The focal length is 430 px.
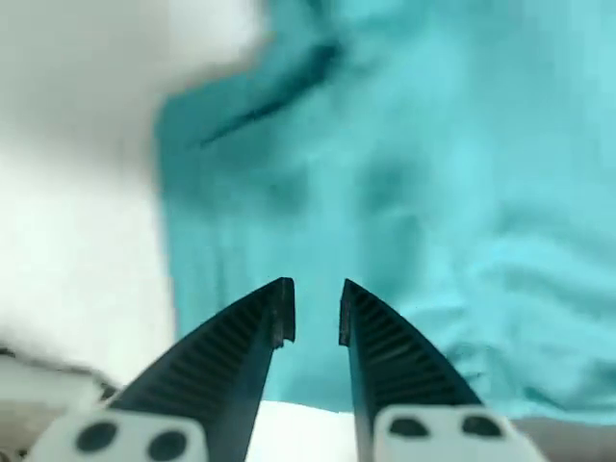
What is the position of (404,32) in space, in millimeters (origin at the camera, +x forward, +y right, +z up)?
(123, 24, 56)

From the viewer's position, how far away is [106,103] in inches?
5.24

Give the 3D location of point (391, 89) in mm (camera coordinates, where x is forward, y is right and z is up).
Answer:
(130, 22, 42)

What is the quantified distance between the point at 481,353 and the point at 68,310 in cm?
16.2

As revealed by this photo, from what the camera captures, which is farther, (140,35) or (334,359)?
(334,359)

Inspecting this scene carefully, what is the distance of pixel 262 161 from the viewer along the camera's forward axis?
0.460ft

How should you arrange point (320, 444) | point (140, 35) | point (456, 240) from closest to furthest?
1. point (140, 35)
2. point (456, 240)
3. point (320, 444)

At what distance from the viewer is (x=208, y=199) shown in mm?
146

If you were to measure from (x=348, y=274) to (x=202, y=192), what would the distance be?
0.194 feet

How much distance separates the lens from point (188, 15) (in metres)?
0.122

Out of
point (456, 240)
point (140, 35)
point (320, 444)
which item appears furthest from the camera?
point (320, 444)

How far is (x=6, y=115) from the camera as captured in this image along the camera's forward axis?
5.32 inches

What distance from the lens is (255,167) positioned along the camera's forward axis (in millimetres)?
141

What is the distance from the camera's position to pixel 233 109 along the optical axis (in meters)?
0.133

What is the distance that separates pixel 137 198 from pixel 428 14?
107 mm

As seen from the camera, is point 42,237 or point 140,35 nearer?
point 140,35

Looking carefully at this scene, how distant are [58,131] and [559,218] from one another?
16.6 centimetres

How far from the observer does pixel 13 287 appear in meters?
0.162

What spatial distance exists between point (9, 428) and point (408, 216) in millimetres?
180

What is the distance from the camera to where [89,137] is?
5.41 inches

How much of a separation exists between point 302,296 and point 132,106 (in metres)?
0.086

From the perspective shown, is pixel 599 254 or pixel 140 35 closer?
pixel 140 35

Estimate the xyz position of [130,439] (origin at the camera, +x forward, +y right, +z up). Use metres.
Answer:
(0.070, -0.030, -0.033)
